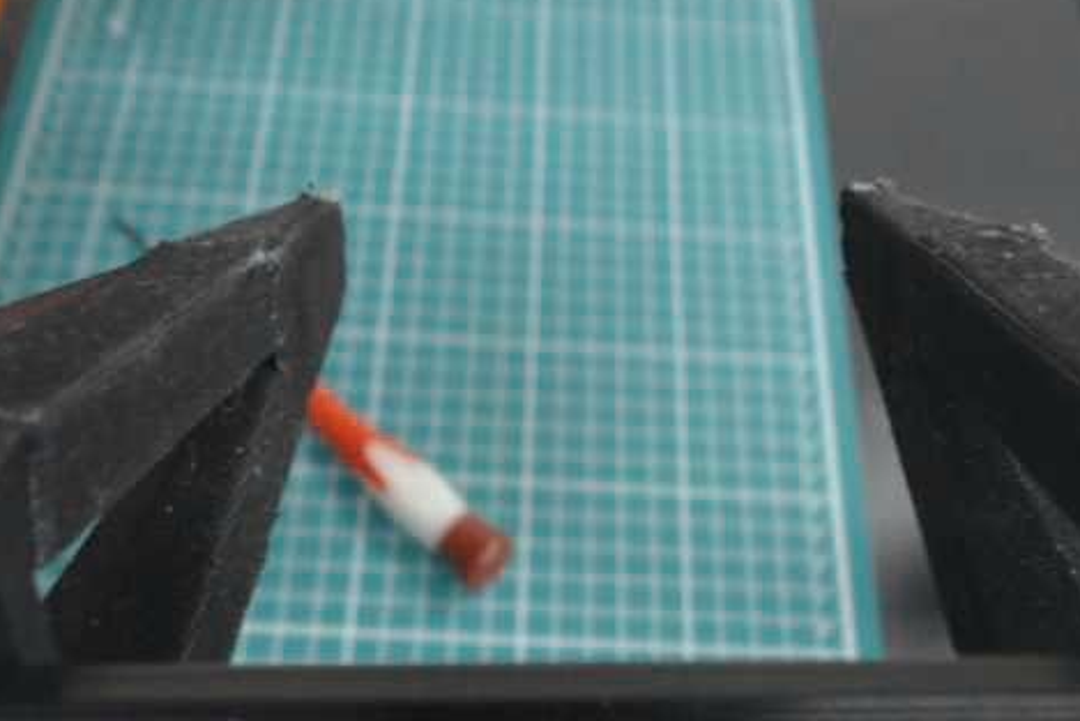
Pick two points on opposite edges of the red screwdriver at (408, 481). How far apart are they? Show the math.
Actual span ≈ 1.8 cm
Opposite edges: (382, 508), (425, 464)
Span in the image = √((425 − 382)² + (508 − 464)²) = 62 px
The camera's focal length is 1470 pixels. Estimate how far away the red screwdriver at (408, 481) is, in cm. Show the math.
Distance = focal length × actual span ÷ span in the image = 1470 × 1.8 ÷ 62 = 42.7 cm
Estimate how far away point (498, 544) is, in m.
0.431
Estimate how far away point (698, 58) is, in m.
0.589
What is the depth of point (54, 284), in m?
0.483
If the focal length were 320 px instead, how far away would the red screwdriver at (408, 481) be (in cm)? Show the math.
Distance = focal length × actual span ÷ span in the image = 320 × 1.8 ÷ 62 = 9.3 cm
